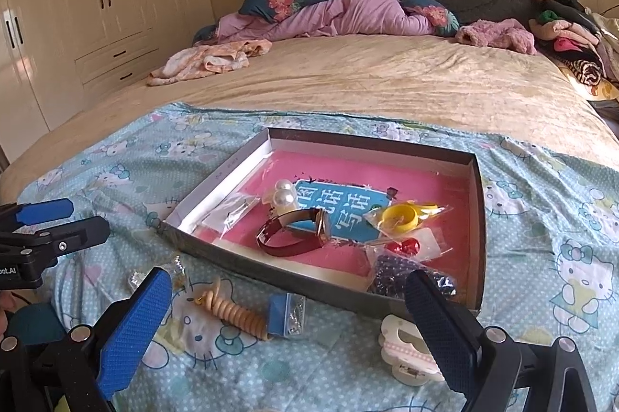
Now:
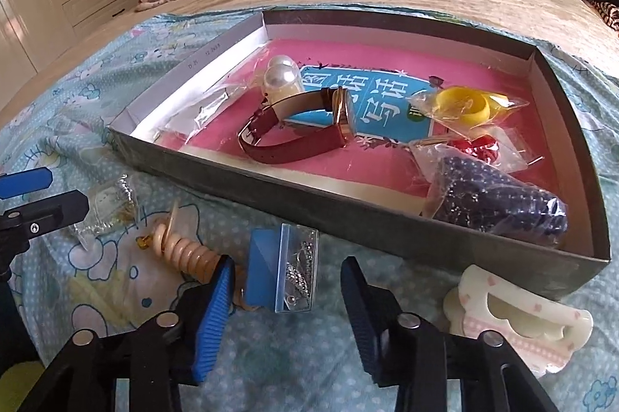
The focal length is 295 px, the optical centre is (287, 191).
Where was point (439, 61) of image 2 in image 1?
[399, 172]
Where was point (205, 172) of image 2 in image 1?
[240, 262]
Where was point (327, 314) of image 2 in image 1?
[310, 343]
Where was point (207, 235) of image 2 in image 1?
[238, 299]
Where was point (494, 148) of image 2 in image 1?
[416, 246]
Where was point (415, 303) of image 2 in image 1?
[361, 337]
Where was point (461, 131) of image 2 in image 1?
[395, 237]
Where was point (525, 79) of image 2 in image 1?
[466, 180]
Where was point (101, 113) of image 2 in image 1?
[141, 199]
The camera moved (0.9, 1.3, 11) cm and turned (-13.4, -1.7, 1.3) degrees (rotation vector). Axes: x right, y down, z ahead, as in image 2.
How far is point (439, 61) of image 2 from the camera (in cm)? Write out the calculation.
Same point in image 1: (399, 172)
Lens distortion: too large to triangulate
Estimated depth ≈ 22.6 cm
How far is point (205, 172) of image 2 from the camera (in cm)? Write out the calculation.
Same point in image 1: (240, 262)
Lens distortion: small
Corrected for the turn = (240, 262) rotated by (13.4, 1.7, -1.3) degrees = (251, 192)
Disparity in x = 251 - 205 = 46 px
Pixels from centre = 251 - 287 = -36 px
Depth = (focal length * move right - pixels from centre * move ahead) / disparity = (295 * 0.9 - (-36) * 11) / 46 = (265.5 - (-396)) / 46 = 661.5 / 46 = 14.4 cm
